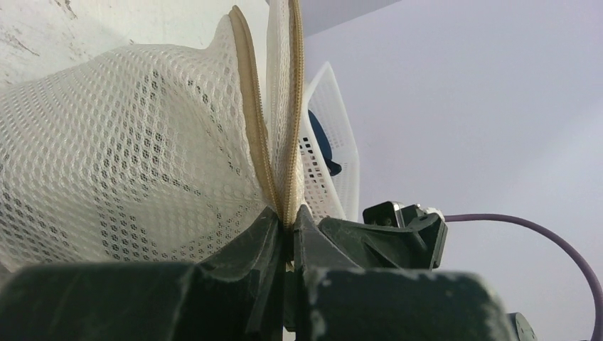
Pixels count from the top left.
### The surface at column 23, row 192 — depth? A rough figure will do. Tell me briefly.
Around 14 centimetres.

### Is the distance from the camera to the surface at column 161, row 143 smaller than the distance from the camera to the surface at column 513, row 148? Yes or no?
Yes.

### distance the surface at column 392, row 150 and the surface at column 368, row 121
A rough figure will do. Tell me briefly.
That's roughly 10 centimetres.

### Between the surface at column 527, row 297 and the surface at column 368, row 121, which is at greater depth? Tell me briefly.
Looks like the surface at column 368, row 121.

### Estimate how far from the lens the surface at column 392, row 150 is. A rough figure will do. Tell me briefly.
77 centimetres from the camera.

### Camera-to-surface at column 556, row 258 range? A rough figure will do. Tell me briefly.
Approximately 62 centimetres.

